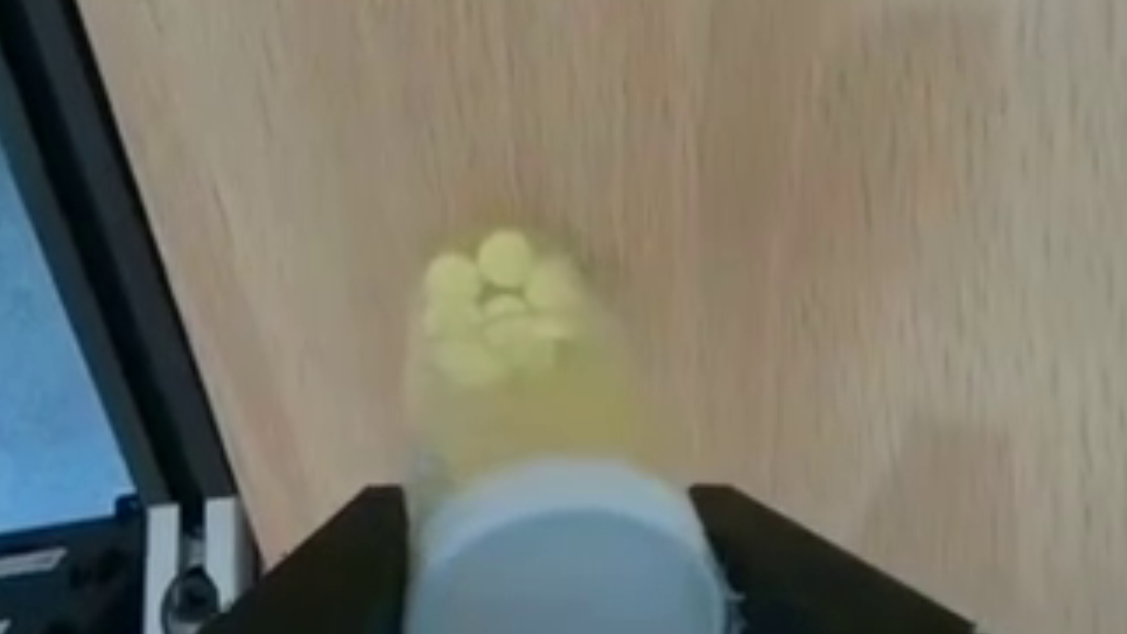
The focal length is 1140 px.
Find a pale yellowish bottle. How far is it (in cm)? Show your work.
Location: (568, 597)
Endpoints: (408, 632), (723, 588)
Size in the image = √((723 − 408)² + (632 − 588)²) = 318 px
Real size ≈ 2.4 cm
Depth = focal length × real size / size in the image = 1140 × 2.4 / 318 = 8.6 cm
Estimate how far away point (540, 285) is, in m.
0.14
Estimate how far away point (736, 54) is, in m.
0.13
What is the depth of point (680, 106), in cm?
13.2
